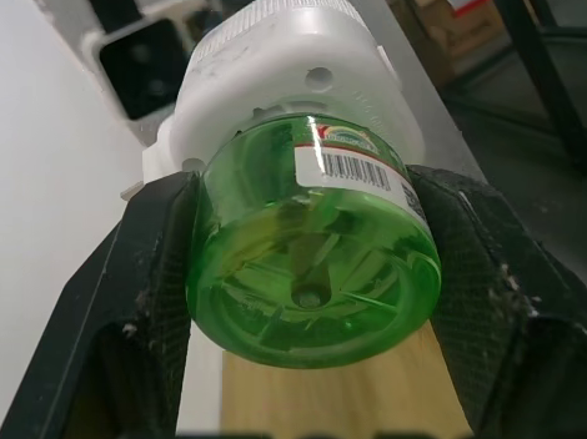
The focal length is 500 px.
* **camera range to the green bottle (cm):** 8
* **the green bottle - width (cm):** 4
